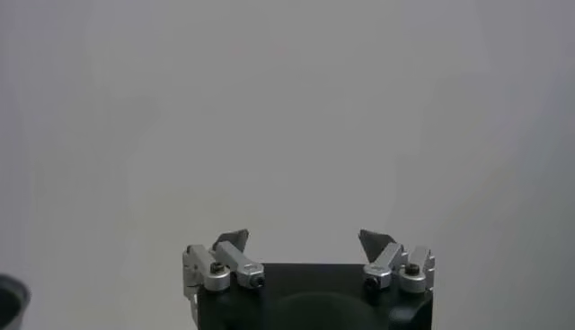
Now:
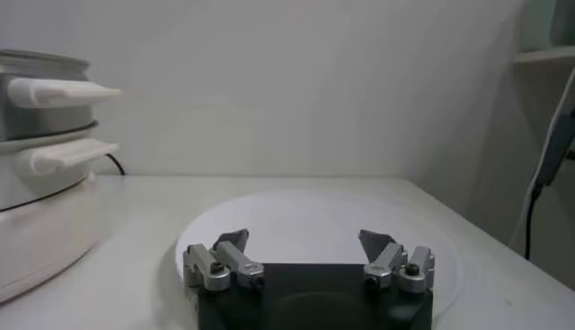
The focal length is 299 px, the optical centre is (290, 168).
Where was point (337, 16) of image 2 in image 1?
[422, 223]
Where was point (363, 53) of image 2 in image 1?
[463, 279]
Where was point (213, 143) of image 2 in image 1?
out of view
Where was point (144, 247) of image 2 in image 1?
out of view
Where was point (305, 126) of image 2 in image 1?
out of view
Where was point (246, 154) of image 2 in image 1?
out of view
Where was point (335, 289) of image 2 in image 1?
on the gripper
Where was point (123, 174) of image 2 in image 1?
out of view
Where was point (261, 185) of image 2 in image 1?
out of view
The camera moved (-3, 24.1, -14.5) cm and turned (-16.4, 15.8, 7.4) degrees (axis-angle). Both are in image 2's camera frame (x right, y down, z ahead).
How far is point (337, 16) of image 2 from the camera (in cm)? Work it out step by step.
Same point in image 1: (422, 223)
Lens distortion: small
With the camera's turn undone = (422, 223) rotated by (16.4, -15.8, -7.4) degrees = (332, 125)
Parallax in y = 125 - 16 = 109 px
Pixels from centre = 125 - 168 = -43 px
Depth = (focal length * move down - pixels from centre * move ahead) / parallax = (299 * 24.1 - (-43) * (-14.5)) / 109 = (7205.9 - 623.5) / 109 = 6582.4 / 109 = 60.4 cm
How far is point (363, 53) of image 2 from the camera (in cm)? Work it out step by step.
Same point in image 1: (463, 279)
Lens distortion: small
With the camera's turn undone = (463, 279) rotated by (16.4, -15.8, -7.4) degrees = (366, 167)
Parallax in y = 167 - 53 = 114 px
Pixels from centre = 167 - 168 = -1 px
Depth = (focal length * move down - pixels from centre * move ahead) / parallax = (299 * 24.1 - (-1) * (-14.5)) / 114 = (7205.9 - 14.5) / 114 = 7191.4 / 114 = 63.1 cm
